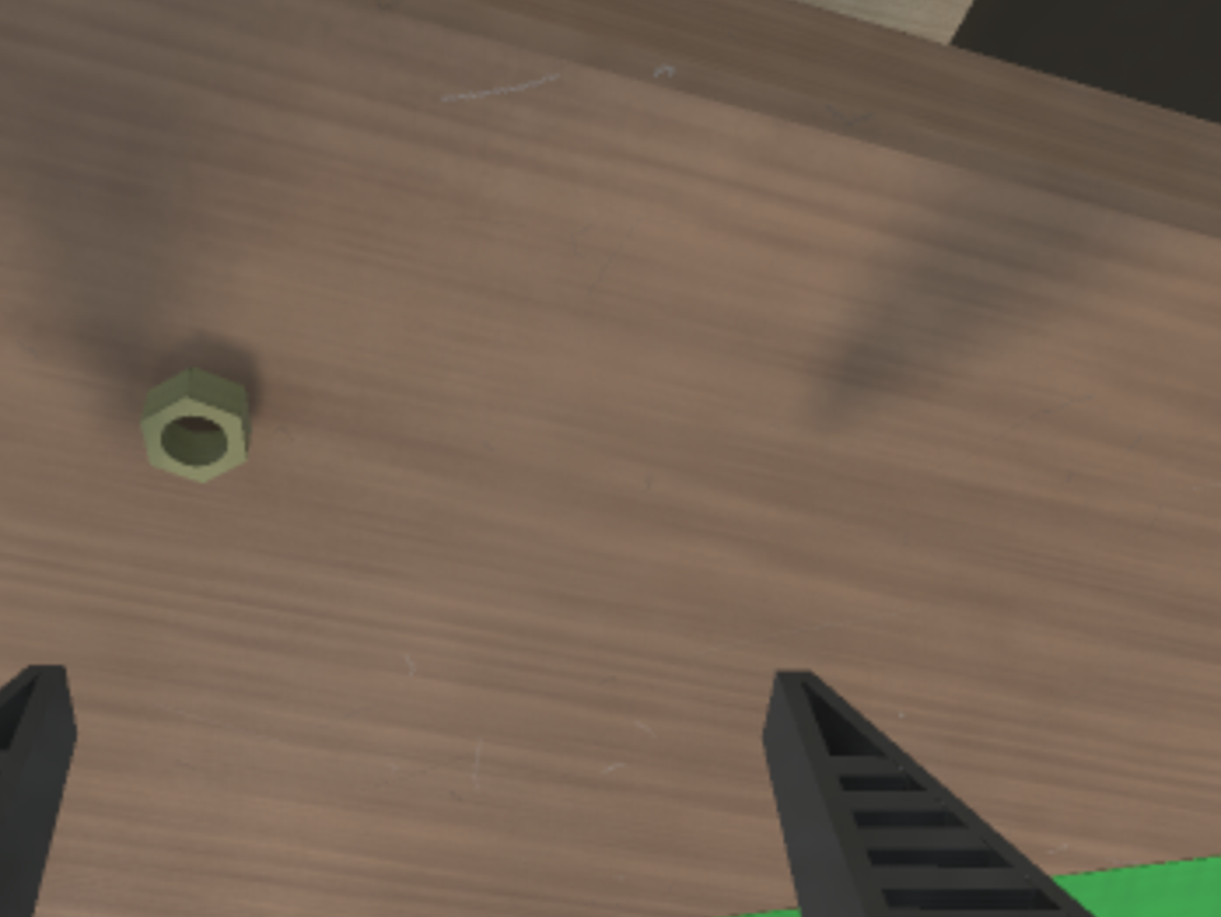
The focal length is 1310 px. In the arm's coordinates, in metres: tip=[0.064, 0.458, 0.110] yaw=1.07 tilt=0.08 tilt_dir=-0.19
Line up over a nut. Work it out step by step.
Nut: pixel (194, 446)
Going straight down, the gripper lands at: (418, 527)
Error right in the picture ≈ -0.022 m
Error up in the picture ≈ 0.014 m
Picture right, in the arm's axes = (cos(yaw), sin(yaw)) = (cos(1.07), sin(1.07)) = (0.480, 0.877)
Picture up, in the arm's axes = (-sin(yaw), cos(yaw)) = (-0.877, 0.480)
Move = error right · picture right + error up · picture up = -0.022 · (0.480, 0.877) + 0.014 · (-0.877, 0.480) = (-0.023, -0.013) m
Target = tip + move = (0.064, 0.458) + (-0.023, -0.013) = (0.041, 0.445) m
Length of the move = √((-0.023)² + (-0.013)²) = 0.026 m
Lined up already (within 0.02 m)? 0.026 ≥ 0.02, so no
